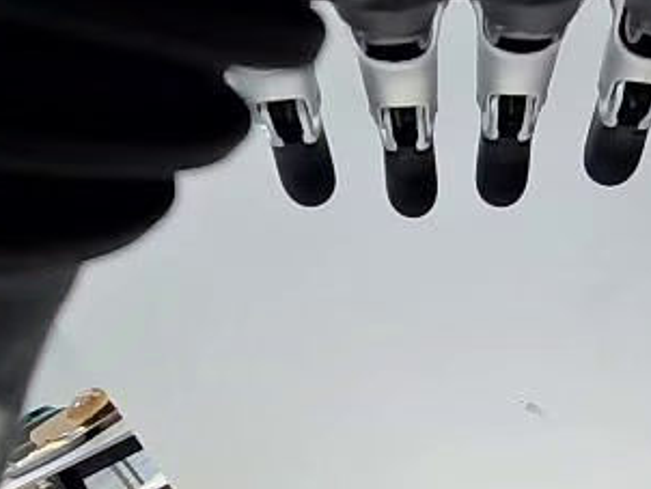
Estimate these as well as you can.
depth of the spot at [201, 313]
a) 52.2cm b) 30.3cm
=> a)
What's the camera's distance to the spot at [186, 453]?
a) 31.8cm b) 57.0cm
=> b)
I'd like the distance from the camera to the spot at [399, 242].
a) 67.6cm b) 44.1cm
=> b)
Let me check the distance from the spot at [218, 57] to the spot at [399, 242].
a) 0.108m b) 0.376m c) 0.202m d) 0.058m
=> b)
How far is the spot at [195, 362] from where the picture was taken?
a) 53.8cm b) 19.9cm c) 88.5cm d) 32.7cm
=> a)
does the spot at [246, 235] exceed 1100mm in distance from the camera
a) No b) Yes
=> a)
